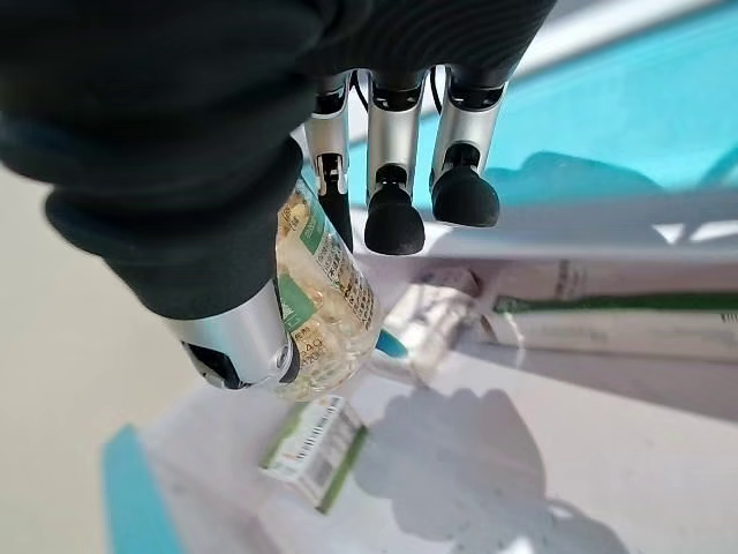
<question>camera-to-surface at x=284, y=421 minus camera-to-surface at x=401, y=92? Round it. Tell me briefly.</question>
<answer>The surface at x=284, y=421 sits 0.17 metres further back.</answer>
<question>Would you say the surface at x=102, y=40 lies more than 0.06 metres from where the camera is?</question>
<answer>No.</answer>
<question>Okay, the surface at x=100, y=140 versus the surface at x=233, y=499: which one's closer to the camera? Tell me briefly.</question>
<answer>Looks like the surface at x=100, y=140.</answer>
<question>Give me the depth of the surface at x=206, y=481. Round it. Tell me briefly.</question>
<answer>The camera is 0.24 metres from the surface at x=206, y=481.</answer>
